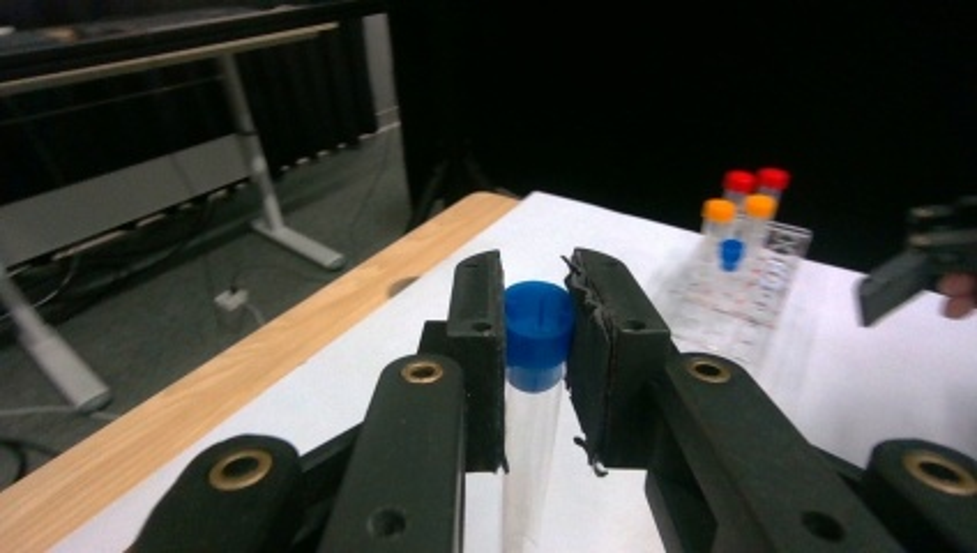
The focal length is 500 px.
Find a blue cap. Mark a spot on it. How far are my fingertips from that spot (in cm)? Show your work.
Where the fingertips would meet: at (531, 310), depth ≈ 11.4 cm
Blue cap: at (535, 323), depth ≈ 9.2 cm
Ahead = object depth − fingertip depth = 9.2 − 11.4 = -2.2 cm
Right of the fingertips ≈ -0.1 cm
Down from the fingertips ≈ 0.1 cm
Total distance = √(ahead² + right² + down²) = √((-2.2)² + (-0.1)² + 0.1²) = 2.2 cm
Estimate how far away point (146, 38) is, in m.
1.08
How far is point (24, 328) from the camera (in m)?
1.33
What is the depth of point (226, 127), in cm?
182.7
